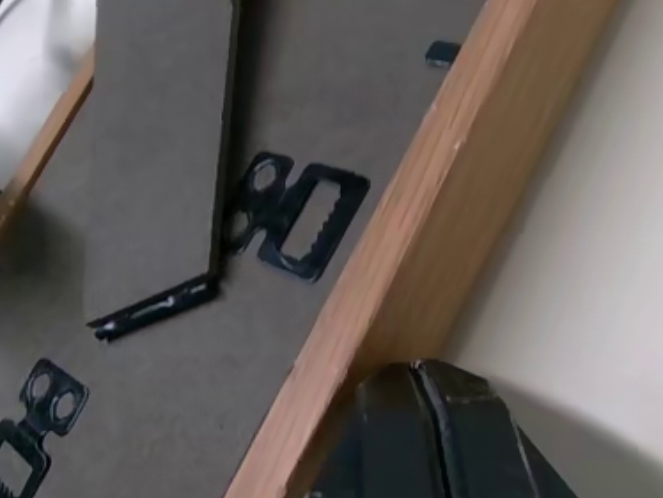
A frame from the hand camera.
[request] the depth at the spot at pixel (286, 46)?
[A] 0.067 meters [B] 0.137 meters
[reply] B
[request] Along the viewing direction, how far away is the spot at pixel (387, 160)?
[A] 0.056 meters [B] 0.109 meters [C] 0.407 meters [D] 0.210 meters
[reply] B
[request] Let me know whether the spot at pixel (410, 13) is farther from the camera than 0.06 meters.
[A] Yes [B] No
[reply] A
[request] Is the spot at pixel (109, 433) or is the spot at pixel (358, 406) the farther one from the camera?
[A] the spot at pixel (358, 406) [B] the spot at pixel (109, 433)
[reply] B
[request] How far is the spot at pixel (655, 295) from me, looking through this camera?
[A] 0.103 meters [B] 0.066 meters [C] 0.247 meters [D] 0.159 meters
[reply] A
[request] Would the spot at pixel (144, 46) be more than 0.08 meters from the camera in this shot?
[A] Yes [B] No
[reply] A
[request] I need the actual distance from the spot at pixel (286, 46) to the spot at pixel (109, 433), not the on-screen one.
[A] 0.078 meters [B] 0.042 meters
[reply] A
